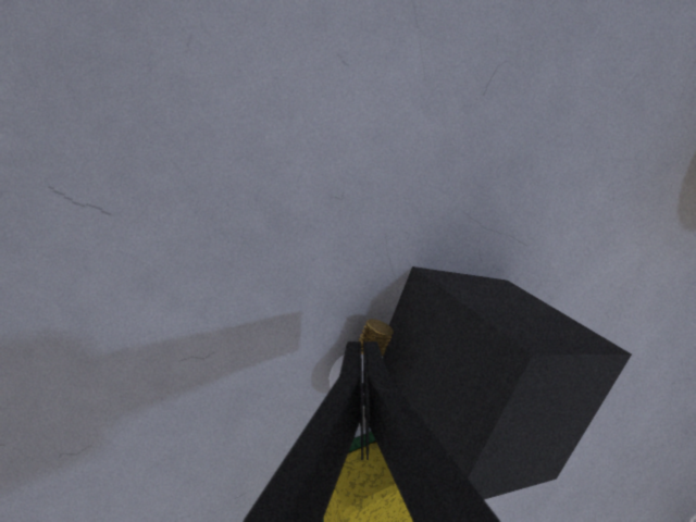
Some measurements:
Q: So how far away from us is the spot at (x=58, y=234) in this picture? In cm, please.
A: roughly 11.4 cm
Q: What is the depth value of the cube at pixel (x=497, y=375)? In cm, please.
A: roughly 13.8 cm
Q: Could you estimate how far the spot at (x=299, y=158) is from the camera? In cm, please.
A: roughly 13.6 cm
